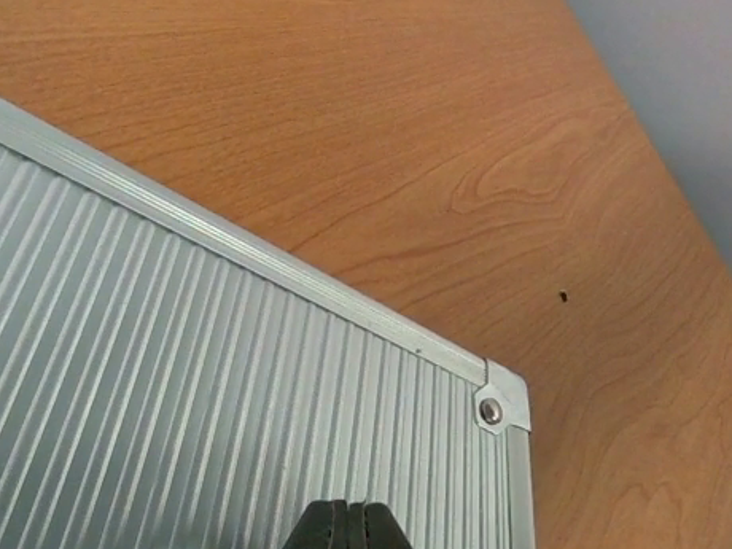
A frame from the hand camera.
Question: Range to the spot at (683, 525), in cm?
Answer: 29.1 cm.

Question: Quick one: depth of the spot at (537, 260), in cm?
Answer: 29.3 cm.

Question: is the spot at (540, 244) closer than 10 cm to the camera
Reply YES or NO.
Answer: NO.

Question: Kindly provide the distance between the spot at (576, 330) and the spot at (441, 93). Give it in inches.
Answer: 5.0 in.

